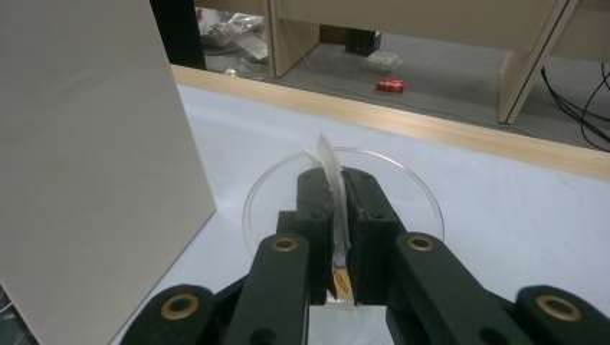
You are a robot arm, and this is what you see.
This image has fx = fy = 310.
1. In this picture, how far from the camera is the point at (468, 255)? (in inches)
That's 7.9 in.
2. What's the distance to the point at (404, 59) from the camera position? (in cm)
I'd estimate 185.4 cm.
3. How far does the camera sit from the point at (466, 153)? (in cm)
About 27.4 cm.
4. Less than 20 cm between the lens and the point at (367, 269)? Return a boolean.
true
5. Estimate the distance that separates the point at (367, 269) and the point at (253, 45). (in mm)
About 2013 mm apart.
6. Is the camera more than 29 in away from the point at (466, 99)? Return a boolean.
true
